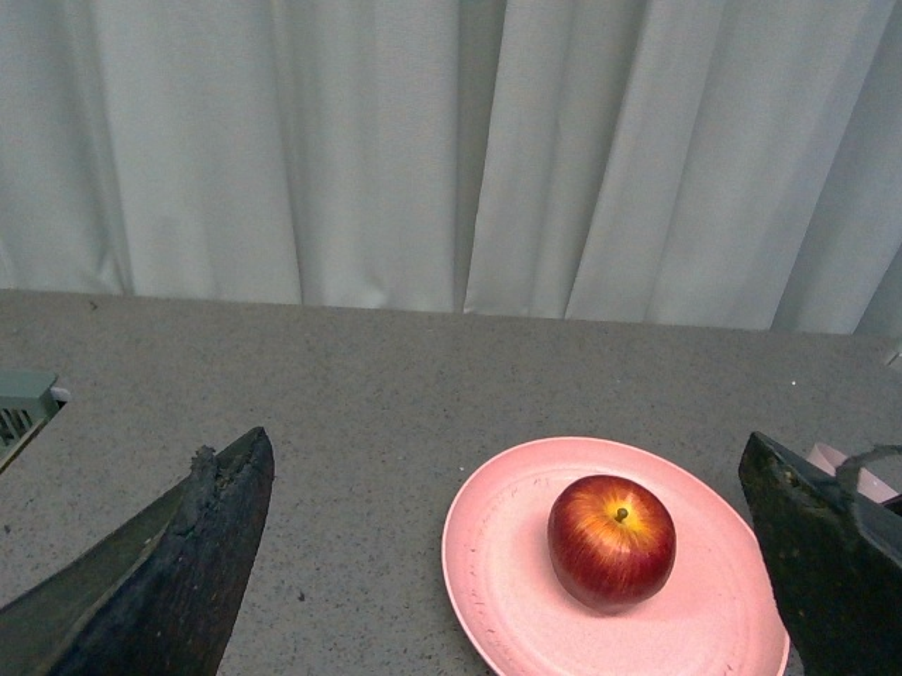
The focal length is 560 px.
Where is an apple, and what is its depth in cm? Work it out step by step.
Position in the image: (612, 534)
Endpoints: (553, 568), (666, 512)
Size in the image = √((666 - 553)² + (568 - 512)²) = 126 px
Real size ≈ 8.0 cm
Depth = focal length × real size / size in the image = 560 × 8.0 / 126 = 35.6 cm
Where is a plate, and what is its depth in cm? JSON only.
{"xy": [712, 620], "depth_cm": 36.8}
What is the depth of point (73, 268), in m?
0.665
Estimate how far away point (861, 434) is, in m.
0.556
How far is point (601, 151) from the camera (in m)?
0.593
